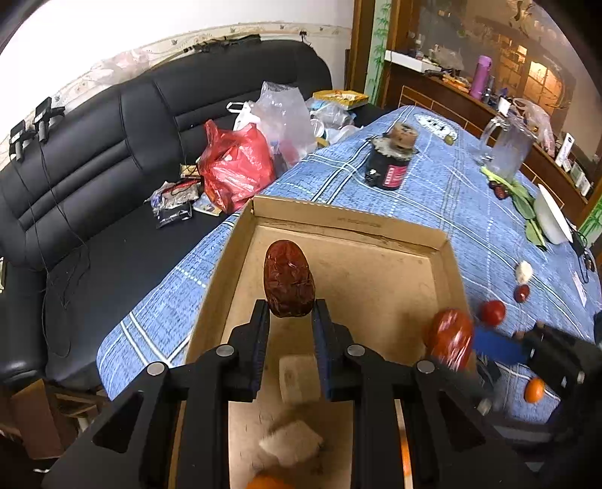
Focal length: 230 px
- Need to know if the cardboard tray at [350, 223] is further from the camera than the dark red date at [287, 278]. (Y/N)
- Y.
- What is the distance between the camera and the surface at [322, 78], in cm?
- 100.3cm from the camera.
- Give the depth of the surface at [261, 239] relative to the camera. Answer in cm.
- Its depth is about 22.1cm.
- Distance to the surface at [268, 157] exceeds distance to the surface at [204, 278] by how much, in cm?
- By about 44.6cm.
